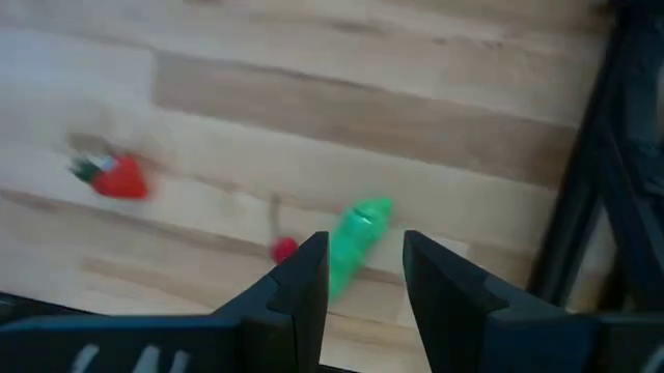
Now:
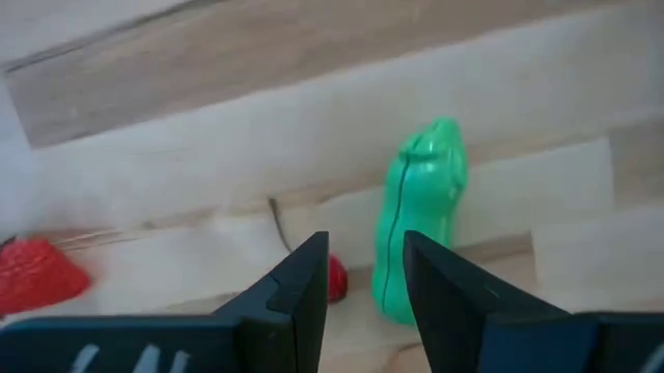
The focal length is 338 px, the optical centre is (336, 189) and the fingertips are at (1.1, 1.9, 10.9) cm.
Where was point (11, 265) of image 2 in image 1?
[114, 170]
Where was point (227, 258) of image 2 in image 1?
[236, 217]
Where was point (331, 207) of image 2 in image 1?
[308, 215]
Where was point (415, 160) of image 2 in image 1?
[360, 214]
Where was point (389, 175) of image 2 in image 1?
[344, 213]
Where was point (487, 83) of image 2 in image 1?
[415, 187]
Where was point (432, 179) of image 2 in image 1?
[361, 227]
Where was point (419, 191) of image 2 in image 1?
[356, 232]
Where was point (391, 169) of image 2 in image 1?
[347, 211]
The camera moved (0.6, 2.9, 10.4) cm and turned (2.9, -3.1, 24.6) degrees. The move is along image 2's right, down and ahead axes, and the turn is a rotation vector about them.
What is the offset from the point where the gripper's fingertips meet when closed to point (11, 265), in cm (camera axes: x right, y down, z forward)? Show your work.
Match in image 1: (114, 170)
Lens distortion: small
With the camera's turn undone = (114, 170) rotated by (-2.9, 3.1, -24.6) degrees = (153, 275)
Parallax in x = 153 - 11 = 142 px
Pixels from centre = 153 - 336 = -183 px
Depth = (focal length × move right - pixels from centre × move ahead) / parallax = (338 × 0.6 - (-183) × 10.4) / 142 = (202.8 - (-1903.2)) / 142 = 2106 / 142 = 14.8 cm
Right of the camera ≈ -14.4 cm
Down from the camera ≈ 3.4 cm
Offset = (right, down, depth) - fingertips = (-14.4, 3.4, 14.8) - (1.1, 1.9, 10.9) = (-15.5, 1.5, 3.9) cm
Is that point where the fingertips would close? no
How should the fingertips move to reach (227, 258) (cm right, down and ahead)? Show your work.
Match in image 1: (236, 217)
Lens distortion: small
With the camera's turn undone = (236, 217) rotated by (-2.9, 3.1, -24.6) degrees = (278, 268)
Parallax in x = 278 - 227 = 51 px
Pixels from centre = 278 - 336 = -58 px
Depth = (focal length × move right - pixels from centre × move ahead) / parallax = (338 × 0.6 - (-58) × 10.4) / 51 = (202.8 - (-603.2)) / 51 = 806 / 51 = 15.8 cm
Right of the camera = (x - centre x) × depth / focal length = (227 - 336) × 15.8 / 338 = -5.1 cm
Down from the camera = (y - centre y) × depth / focal length = (258 - 189) × 15.8 / 338 = 3.2 cm
Offset = (right, down, depth) - fingertips = (-5.1, 3.2, 15.8) - (1.1, 1.9, 10.9) = (-6.2, 1.3, 4.9) cm
Is that point where the fingertips would close? no
